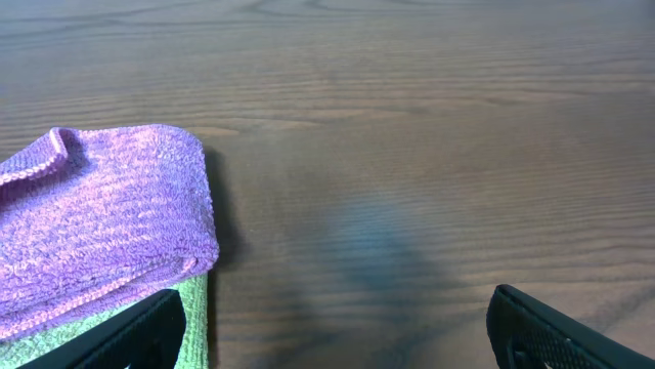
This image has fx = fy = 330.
[request] Find how much the green cloth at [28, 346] is above or below the end effector axis, per the wrist camera. Tell me briefly.
[reply] Estimate: 7.3 centimetres down.
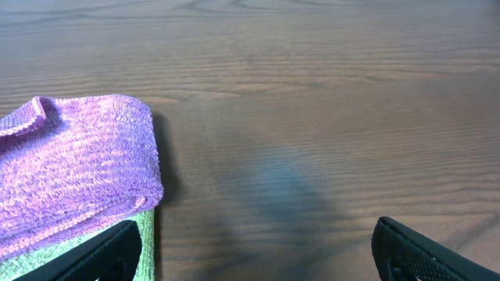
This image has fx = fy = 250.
[request] Find how much the green cloth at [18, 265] is above or below the end effector axis, per the wrist camera. Tell me briefly.
[reply] Estimate: 7.2 centimetres down.
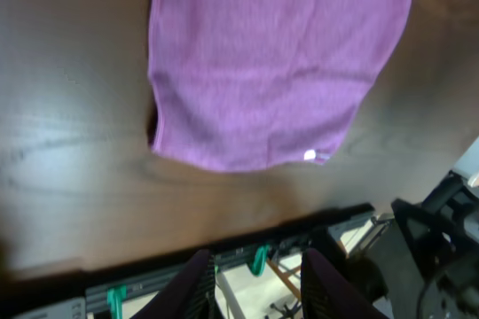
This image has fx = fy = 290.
[request] Find how much the cloth at [264, 66] is above or below the end effector axis, per the wrist camera. Tell me briefly.
[reply] Estimate: 2.9 centimetres up.
